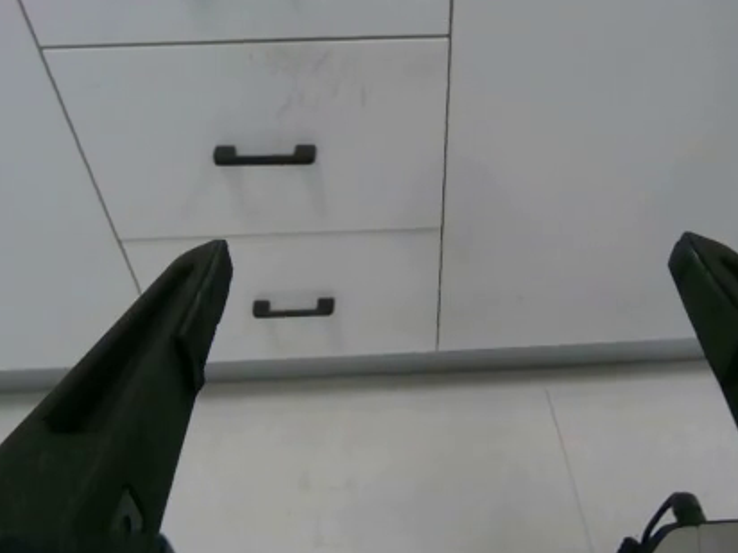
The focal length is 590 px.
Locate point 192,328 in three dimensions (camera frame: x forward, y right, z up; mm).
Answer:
(111, -32, -10)

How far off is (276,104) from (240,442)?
47.2 cm

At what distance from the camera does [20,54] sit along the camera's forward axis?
0.56 metres

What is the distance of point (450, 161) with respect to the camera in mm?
626

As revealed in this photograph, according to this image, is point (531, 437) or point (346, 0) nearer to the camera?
point (346, 0)

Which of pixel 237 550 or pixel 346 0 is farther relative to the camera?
pixel 237 550

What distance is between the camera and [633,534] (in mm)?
705

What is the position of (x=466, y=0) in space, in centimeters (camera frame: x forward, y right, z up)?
(52.6, 8.8, 24.7)

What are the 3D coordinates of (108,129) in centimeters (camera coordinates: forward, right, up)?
(60.4, -25.7, 14.5)

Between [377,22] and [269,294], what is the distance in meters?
0.35

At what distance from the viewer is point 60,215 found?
2.184 ft

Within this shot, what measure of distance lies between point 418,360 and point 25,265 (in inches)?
20.36

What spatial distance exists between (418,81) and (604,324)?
17.10 inches

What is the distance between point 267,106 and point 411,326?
0.34m

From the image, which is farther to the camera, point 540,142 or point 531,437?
point 531,437

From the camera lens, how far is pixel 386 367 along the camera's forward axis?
34.88 inches

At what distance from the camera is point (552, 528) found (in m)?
0.72

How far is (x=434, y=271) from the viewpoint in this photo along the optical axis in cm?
72.0

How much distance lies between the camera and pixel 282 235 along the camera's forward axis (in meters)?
0.68

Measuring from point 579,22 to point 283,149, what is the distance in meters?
0.31

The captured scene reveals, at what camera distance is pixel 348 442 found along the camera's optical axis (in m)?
0.82
